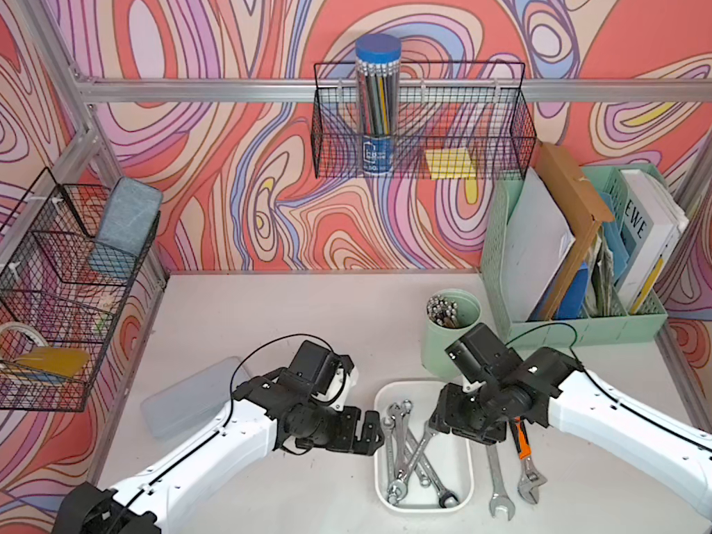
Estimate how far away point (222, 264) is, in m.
1.247
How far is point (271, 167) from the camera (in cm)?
105.4
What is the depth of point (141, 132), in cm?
98.4
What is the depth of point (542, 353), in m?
0.603
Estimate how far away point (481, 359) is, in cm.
63.8
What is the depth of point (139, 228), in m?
0.831
